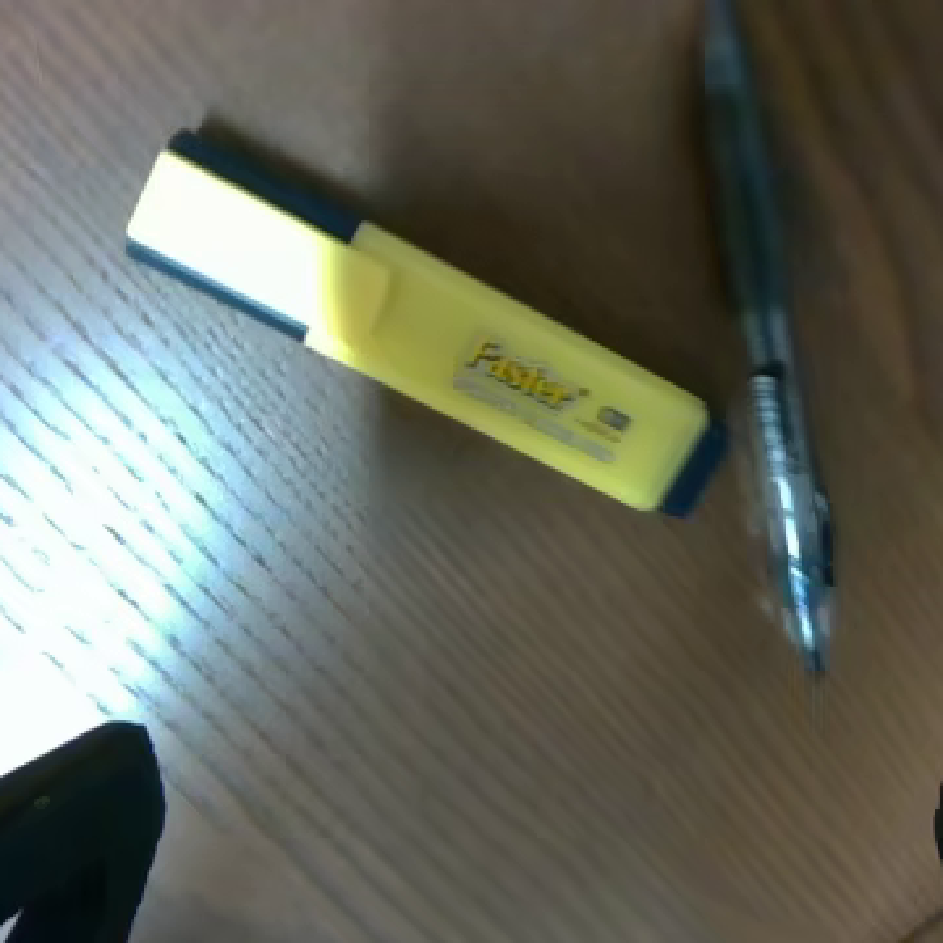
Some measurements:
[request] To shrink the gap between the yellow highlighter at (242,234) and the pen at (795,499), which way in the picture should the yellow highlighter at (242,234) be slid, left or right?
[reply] right
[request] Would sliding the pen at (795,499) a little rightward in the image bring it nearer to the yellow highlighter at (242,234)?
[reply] no
